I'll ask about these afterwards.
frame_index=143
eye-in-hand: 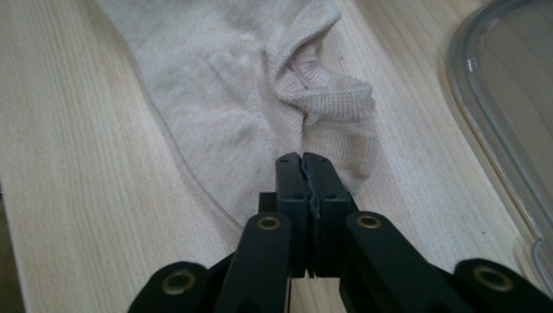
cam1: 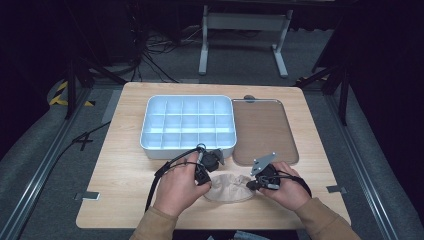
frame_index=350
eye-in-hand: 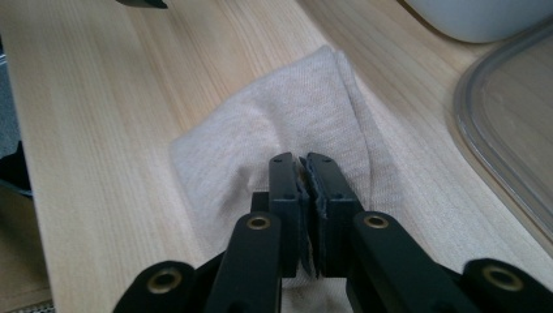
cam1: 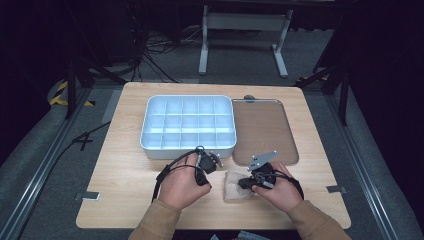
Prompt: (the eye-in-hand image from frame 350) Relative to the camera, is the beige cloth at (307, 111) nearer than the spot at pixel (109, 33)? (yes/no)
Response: Yes.

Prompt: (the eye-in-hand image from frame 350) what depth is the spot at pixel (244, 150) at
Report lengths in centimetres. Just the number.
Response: 11.5

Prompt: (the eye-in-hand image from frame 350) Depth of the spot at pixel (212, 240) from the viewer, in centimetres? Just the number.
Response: 11.8

